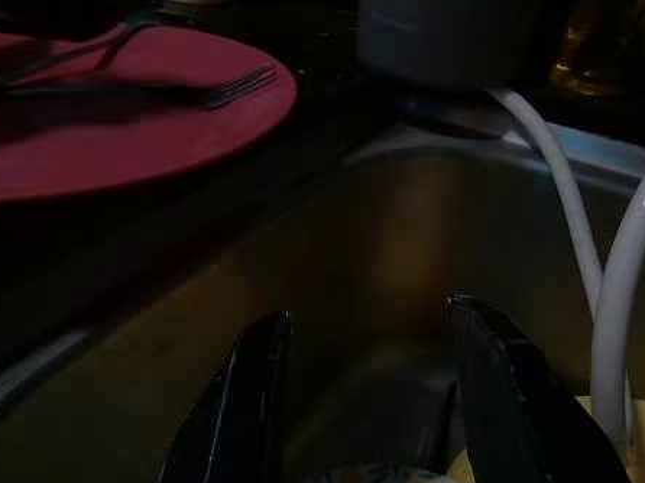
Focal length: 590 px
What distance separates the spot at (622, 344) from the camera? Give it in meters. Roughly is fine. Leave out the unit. 0.19
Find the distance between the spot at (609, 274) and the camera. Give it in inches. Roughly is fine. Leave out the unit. 8
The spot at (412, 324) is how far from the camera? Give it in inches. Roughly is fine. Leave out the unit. 15
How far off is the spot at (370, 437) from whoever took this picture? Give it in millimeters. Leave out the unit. 361
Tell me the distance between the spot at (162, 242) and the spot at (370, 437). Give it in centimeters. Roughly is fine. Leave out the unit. 21
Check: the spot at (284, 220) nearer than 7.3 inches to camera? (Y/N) N.
